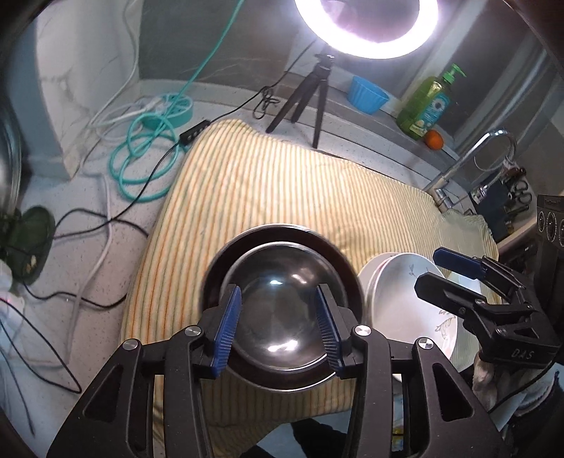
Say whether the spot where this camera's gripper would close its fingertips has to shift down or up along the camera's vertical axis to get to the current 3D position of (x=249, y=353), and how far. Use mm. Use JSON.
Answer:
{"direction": "down", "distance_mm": 57}

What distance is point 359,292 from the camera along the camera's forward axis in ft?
0.61

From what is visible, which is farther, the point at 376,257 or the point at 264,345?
the point at 376,257

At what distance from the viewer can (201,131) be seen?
13.42 inches

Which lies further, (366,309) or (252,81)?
(252,81)

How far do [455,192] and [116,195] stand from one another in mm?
999

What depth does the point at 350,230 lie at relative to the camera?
0.31 meters

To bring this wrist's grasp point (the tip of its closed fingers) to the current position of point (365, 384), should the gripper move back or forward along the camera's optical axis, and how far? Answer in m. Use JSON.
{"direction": "back", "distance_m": 0.081}

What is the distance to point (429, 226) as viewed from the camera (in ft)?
1.30

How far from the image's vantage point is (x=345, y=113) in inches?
18.08

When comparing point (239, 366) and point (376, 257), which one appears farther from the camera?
point (376, 257)

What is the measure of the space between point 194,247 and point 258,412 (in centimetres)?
19.7

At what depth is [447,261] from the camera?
161 mm

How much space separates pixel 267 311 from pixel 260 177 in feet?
0.66

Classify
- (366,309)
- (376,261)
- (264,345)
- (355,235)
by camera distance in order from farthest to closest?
1. (355,235)
2. (376,261)
3. (366,309)
4. (264,345)

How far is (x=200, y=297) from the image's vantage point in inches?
5.83

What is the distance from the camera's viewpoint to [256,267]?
18.1 centimetres

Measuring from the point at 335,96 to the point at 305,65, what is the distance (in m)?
0.12

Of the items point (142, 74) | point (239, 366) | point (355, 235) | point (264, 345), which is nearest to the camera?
point (239, 366)

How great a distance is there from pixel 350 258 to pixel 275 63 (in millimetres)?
419

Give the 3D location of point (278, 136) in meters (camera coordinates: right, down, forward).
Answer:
(0.001, -0.208, 0.430)

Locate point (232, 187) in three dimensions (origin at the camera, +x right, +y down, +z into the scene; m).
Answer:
(-0.062, -0.063, 0.286)

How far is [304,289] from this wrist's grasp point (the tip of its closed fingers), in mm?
65

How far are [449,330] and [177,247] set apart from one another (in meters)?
0.40

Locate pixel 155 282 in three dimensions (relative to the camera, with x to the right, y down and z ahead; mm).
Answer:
(-130, 51, 201)

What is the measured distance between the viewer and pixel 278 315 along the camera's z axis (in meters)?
0.18

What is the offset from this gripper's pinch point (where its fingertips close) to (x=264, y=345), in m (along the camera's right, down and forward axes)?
(-0.011, 0.056, 0.030)
